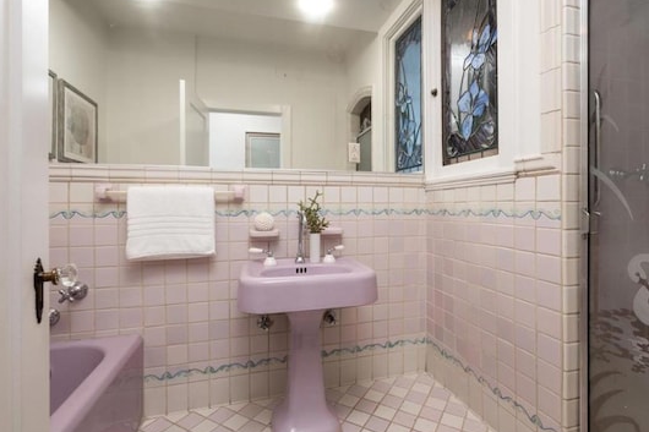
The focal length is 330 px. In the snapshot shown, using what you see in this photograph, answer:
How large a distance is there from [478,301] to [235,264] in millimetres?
1129

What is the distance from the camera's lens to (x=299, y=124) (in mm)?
1906

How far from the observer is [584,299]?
1040 millimetres

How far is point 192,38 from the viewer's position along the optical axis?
1.82 metres

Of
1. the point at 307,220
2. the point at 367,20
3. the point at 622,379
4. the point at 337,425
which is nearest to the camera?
the point at 622,379

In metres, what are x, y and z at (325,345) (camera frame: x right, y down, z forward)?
(0.01, 0.68, 1.74)

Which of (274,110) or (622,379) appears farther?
(274,110)

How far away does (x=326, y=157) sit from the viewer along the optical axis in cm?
189

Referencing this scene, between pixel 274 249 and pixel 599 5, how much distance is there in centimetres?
153

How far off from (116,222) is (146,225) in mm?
158

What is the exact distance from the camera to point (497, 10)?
1.31 metres

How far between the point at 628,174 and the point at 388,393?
1.37 metres

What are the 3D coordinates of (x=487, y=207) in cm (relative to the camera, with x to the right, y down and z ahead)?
(69, -4, 137)

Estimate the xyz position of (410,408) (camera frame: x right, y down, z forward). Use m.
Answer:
(0.41, 0.90, 1.53)

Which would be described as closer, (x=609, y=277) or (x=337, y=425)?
(x=609, y=277)

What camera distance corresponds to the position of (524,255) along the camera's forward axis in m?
1.19

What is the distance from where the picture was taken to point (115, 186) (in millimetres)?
1506

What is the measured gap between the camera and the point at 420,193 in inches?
72.7

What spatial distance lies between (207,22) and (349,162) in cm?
109

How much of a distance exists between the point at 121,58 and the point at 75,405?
62.3 inches

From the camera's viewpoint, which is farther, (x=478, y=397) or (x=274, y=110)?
(x=274, y=110)

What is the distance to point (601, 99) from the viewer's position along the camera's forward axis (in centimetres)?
101

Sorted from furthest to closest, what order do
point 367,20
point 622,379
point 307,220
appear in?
point 367,20
point 307,220
point 622,379
